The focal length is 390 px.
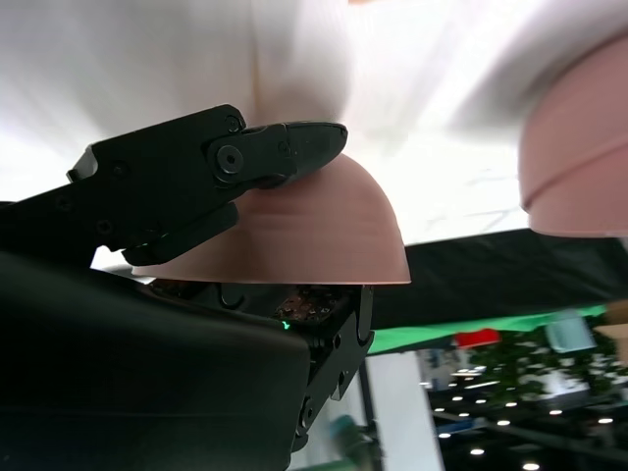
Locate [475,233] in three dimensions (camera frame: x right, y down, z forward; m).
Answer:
(0.215, -0.007, 0.525)

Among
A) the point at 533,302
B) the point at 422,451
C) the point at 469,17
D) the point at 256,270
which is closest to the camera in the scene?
the point at 256,270

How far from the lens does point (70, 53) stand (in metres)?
0.134

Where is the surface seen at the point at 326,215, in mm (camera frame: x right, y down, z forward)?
(3, -8, 132)

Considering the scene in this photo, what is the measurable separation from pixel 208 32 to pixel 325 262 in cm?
9.2

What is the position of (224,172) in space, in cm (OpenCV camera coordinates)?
(-2.1, -1.5, 8.8)

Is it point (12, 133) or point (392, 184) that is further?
point (392, 184)

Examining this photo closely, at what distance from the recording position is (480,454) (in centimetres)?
395.5

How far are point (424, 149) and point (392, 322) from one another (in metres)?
0.623

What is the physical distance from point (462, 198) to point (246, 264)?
30.8cm

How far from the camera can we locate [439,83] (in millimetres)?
195

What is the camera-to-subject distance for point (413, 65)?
17.7 cm

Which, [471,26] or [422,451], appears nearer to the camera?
[471,26]

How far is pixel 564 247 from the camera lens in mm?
876

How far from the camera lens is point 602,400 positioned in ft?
12.376

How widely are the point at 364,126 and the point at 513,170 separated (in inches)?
7.18

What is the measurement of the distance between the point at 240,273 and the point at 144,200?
4.8cm

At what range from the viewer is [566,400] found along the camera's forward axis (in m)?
3.916

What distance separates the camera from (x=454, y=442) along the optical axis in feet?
13.161

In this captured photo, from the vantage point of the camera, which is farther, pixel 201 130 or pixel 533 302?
pixel 533 302

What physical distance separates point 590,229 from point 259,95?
16.9cm

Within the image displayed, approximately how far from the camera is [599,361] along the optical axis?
307.6cm

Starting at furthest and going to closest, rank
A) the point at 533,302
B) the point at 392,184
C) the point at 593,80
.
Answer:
1. the point at 533,302
2. the point at 392,184
3. the point at 593,80
